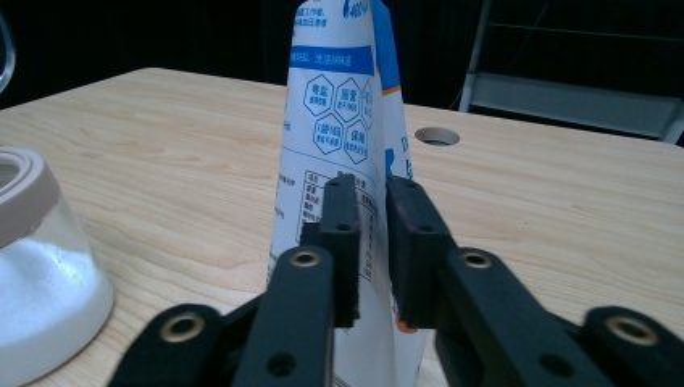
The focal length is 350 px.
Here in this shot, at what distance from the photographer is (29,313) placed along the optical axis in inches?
6.14

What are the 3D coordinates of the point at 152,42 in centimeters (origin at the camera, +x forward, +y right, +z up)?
(135.2, -73.3, 58.5)

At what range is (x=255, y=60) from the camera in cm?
159.0

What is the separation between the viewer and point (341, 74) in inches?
3.85

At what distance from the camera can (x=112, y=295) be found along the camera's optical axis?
0.204m

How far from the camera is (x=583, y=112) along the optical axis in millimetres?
1366

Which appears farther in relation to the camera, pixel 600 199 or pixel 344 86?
pixel 600 199

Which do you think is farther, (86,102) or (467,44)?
(467,44)

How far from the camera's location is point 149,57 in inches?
53.57

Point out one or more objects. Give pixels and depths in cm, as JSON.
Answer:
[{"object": "pouch", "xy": [336, 97], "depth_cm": 10.0}, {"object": "jar", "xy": [41, 273], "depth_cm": 15.6}]

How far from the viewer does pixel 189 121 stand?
1.419 feet

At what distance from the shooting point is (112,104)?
0.486m

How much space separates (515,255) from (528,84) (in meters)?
1.426

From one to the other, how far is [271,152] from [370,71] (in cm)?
28.0

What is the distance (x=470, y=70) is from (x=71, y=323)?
1637 millimetres

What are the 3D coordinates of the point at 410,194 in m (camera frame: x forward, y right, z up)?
(0.092, 0.018, 0.000)

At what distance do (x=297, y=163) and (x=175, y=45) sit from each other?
1.576 metres

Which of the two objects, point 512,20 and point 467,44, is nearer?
point 512,20
